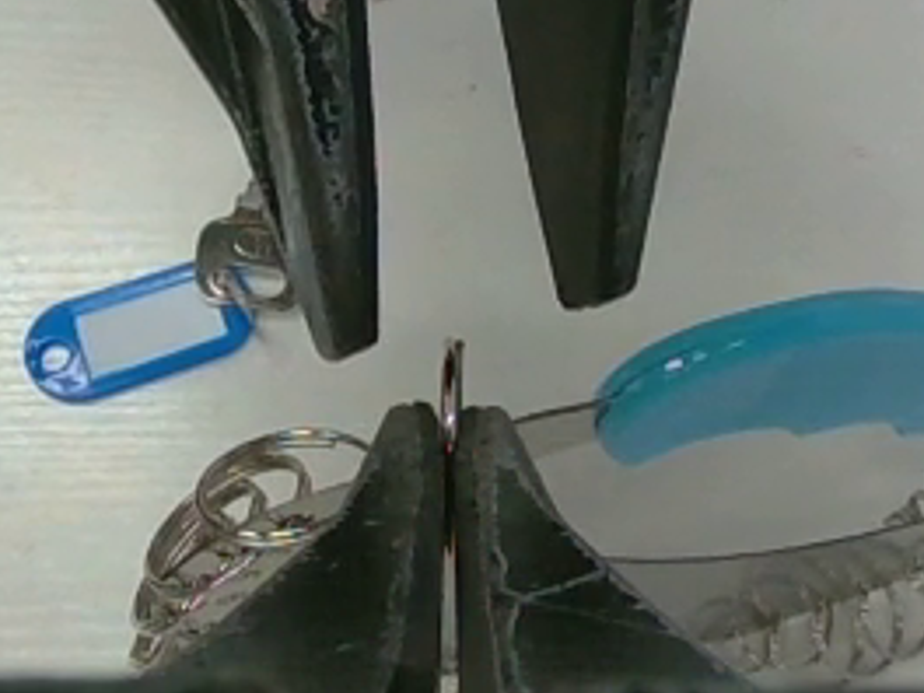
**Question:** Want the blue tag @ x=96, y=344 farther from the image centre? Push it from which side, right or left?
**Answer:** right

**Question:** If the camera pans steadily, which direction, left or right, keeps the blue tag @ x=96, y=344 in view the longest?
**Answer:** left

